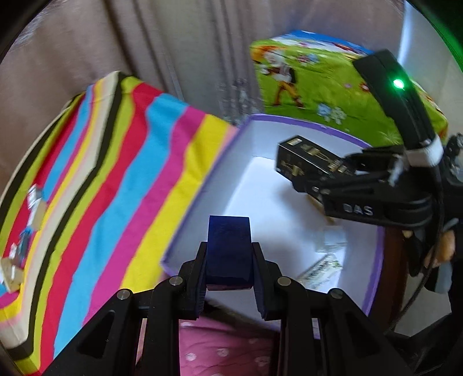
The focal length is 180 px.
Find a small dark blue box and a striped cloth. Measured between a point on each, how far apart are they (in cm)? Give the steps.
Small dark blue box: pixel (229, 255), depth ≈ 10.0 cm
Striped cloth: pixel (123, 162), depth ≈ 28.2 cm
Gap across the image ≈ 21.9 cm
Depth gap = 28.2 - 10.0 = 18.2 cm
Total distance = √(gap across the image² + depth gap²) = √(21.9² + 18.2²) = 28.5 cm
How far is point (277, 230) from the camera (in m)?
0.294
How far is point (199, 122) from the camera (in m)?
0.282
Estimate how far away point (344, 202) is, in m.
0.094
